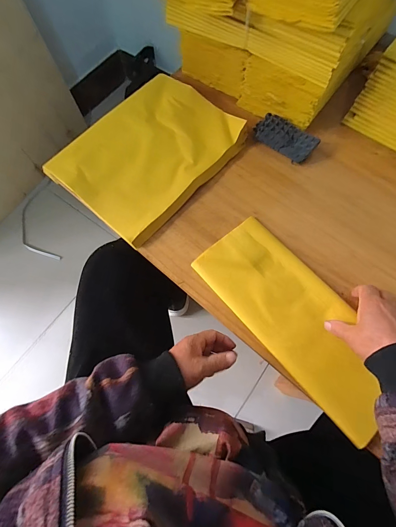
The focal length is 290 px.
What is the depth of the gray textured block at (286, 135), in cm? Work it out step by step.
Edges: (258, 121), (311, 154)
Physical span: about 11.0 cm
Span in pixels = sqrt((311 - 258)^2 + (154 - 121)^2) = 62 px
Distance from the camera = focal length * physical span / span in pixels = 290 * 11.0 / 62 = 51.5 cm
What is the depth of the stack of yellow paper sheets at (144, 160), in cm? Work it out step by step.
Edges: (88, 208), (203, 97)
Physical span: about 28.7 cm
Span in pixels = sqrt((203 - 88)^2 + (208 - 97)^2) = 160 px
Distance from the camera = focal length * physical span / span in pixels = 290 * 28.7 / 160 = 52.0 cm
